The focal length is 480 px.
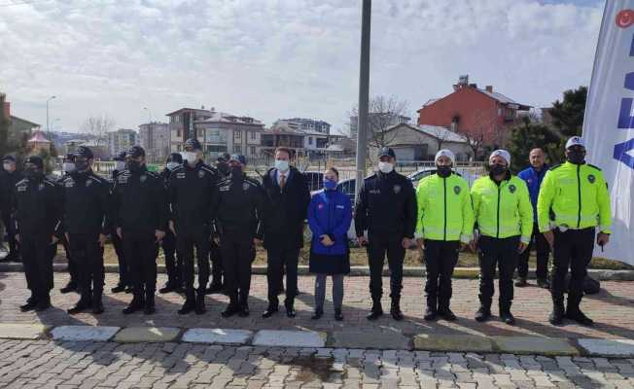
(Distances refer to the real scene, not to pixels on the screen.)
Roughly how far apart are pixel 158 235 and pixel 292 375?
114 inches

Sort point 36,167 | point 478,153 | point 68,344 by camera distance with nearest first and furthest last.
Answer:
point 68,344, point 36,167, point 478,153

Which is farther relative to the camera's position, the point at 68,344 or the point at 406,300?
the point at 406,300

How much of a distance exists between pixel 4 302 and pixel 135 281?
221 cm

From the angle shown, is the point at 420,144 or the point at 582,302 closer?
the point at 582,302

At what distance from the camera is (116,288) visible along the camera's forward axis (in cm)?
746

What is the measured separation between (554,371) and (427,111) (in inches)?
2411

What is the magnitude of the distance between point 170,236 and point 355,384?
4.21 meters

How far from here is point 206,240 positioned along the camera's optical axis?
6383 mm

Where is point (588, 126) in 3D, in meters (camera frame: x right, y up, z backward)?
(4.05, 1.01, -7.09)

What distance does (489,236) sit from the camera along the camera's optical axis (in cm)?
590

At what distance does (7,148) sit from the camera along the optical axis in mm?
11031

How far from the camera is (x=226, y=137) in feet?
222

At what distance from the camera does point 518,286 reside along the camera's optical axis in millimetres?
7590

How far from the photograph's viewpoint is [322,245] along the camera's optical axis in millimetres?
6023

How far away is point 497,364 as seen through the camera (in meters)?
4.76

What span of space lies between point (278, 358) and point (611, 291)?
5.42m

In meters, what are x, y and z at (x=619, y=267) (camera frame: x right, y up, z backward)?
(5.17, -1.25, -8.12)

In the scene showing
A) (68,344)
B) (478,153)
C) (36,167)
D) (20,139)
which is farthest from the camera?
(478,153)

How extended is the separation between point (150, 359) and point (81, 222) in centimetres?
241

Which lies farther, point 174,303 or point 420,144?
point 420,144

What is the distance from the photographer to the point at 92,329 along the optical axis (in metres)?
5.78

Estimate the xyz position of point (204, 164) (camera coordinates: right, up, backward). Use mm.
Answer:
(-1523, 402, -6453)
